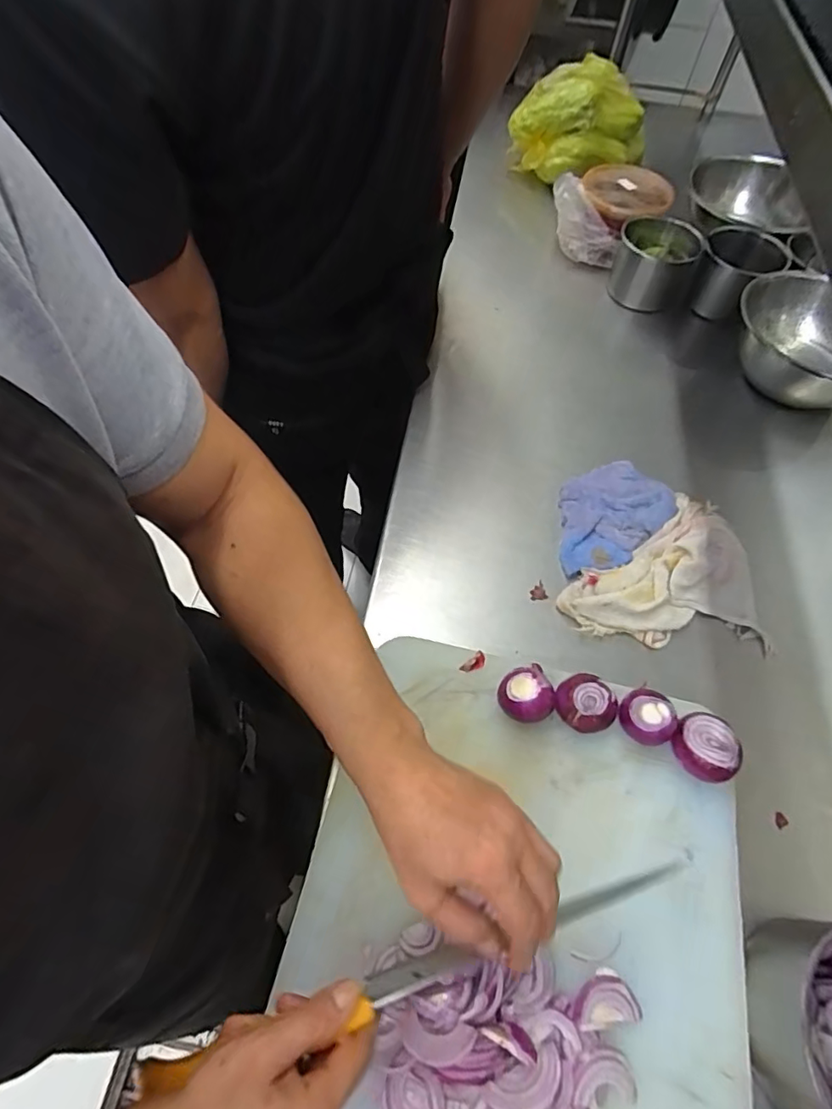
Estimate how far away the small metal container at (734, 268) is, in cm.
84.9
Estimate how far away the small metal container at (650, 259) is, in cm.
86.9
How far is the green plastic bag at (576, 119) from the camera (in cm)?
98.8
